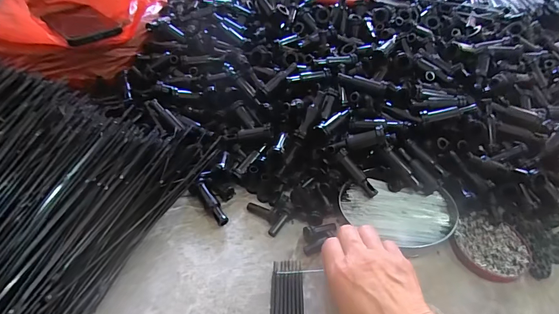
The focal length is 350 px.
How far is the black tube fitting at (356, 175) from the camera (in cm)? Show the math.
Opposite edges: (338, 151), (374, 196)
Physical size ≈ 6.8 cm
Size in pixels = √((374 - 338)² + (196 - 151)²) = 58 px
Depth = focal length × physical size / size in pixels = 350 × 6.8 / 58 = 41.0 cm
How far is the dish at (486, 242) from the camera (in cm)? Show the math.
Opposite edges: (455, 229), (528, 268)
Physical size ≈ 9.5 cm
Size in pixels = √((528 - 455)² + (268 - 229)²) = 83 px
Depth = focal length × physical size / size in pixels = 350 × 9.5 / 83 = 40.1 cm
